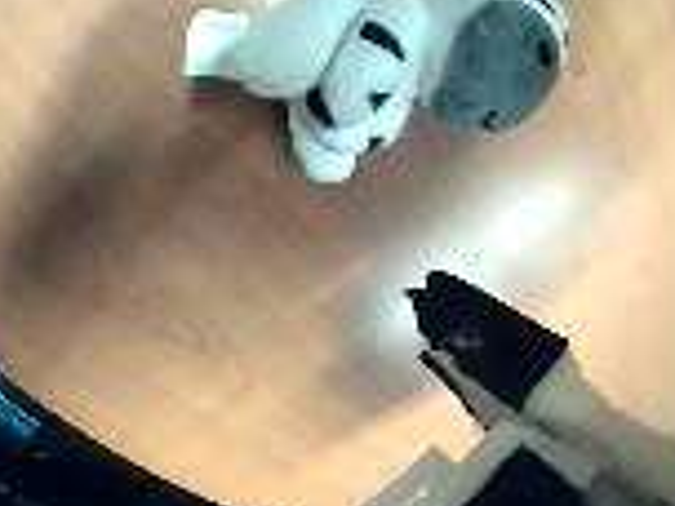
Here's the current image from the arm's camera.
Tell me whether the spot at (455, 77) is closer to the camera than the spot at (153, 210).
yes
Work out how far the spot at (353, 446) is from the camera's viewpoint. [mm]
about 203 mm
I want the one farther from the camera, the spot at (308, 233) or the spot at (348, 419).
the spot at (348, 419)
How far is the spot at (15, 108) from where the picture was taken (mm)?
about 99 mm
